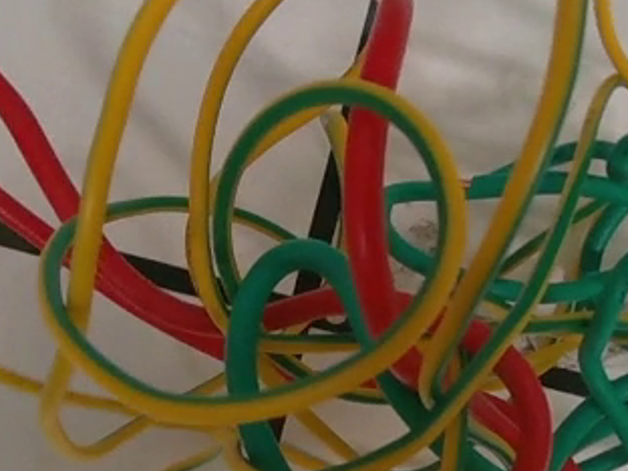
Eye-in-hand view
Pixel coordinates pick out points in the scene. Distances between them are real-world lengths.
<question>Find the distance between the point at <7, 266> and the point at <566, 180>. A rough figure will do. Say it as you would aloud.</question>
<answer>eighty-eight millimetres</answer>
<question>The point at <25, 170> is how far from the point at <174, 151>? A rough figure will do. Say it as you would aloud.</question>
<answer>twenty-three millimetres</answer>
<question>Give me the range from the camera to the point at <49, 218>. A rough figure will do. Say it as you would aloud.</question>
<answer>one hundred thirty-one millimetres</answer>
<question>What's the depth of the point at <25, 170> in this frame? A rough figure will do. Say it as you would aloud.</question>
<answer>one hundred thirty-two millimetres</answer>
